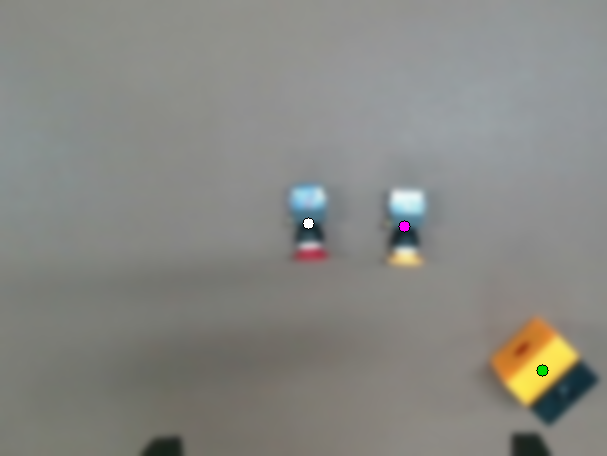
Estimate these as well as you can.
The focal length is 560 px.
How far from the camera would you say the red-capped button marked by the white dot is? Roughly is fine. approximately 22 inches
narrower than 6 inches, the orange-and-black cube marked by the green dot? yes
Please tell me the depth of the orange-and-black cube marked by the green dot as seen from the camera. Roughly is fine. approximately 21 inches
